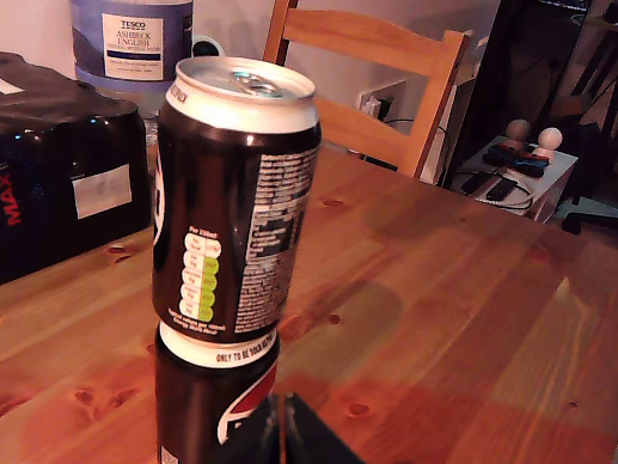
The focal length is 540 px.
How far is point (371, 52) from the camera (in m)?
0.826
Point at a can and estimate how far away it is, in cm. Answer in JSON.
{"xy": [239, 130], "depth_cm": 18.7}
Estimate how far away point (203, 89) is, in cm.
18.4
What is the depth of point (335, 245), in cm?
57.0
